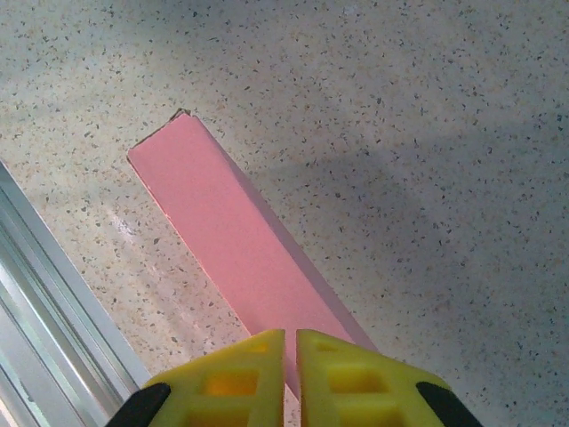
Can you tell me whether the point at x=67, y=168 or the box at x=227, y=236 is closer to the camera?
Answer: The box at x=227, y=236
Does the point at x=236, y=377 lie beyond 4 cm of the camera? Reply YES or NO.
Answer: YES
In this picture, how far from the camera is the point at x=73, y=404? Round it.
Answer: Around 26 cm
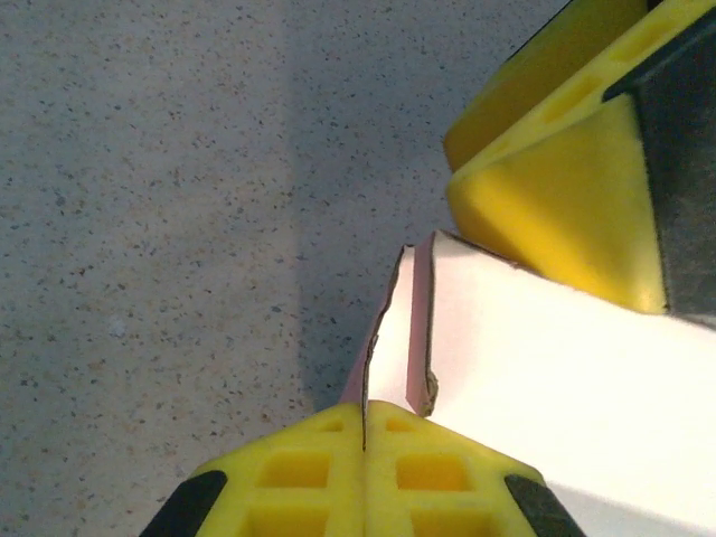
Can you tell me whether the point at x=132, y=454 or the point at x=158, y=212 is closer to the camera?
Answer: The point at x=132, y=454
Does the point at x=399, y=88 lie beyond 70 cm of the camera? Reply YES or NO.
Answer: NO
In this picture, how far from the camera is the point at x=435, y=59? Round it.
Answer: Around 31 cm
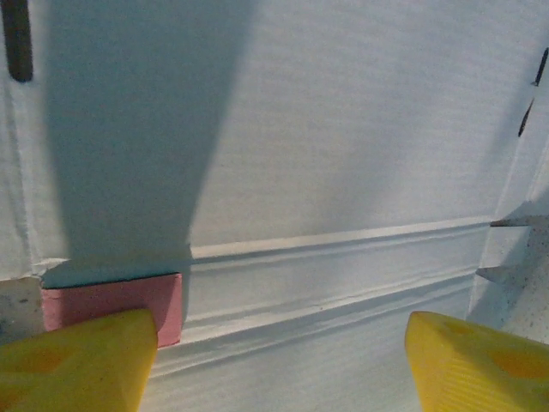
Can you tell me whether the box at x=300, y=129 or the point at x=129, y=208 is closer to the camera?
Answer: The point at x=129, y=208
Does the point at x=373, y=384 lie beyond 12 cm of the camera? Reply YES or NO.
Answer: YES
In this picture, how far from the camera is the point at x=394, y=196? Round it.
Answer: Around 14 cm
